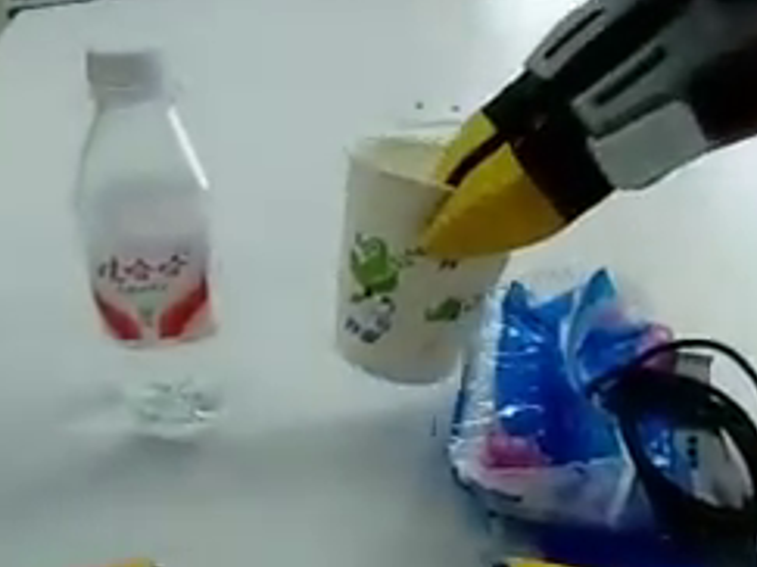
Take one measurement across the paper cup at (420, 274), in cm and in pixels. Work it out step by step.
Physical size ≈ 9.3 cm
Opposite edges: (413, 382), (429, 140)
Size in pixels = √((429 - 413)² + (382 - 140)²) = 243 px
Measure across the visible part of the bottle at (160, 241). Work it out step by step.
Physical size ≈ 4.5 cm
Opposite edges: (85, 246), (206, 239)
Size in pixels = √((206 - 85)² + (246 - 239)²) = 121 px
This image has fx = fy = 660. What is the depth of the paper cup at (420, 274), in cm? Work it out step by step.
Distance from the camera = focal length × physical size / size in pixels = 660 × 9.3 / 243 = 25.3 cm
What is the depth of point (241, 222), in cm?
44.0
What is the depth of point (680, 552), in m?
0.233
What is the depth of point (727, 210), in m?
0.500
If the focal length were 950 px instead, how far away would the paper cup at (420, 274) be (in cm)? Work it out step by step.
Distance from the camera = focal length × physical size / size in pixels = 950 × 9.3 / 243 = 36.4 cm
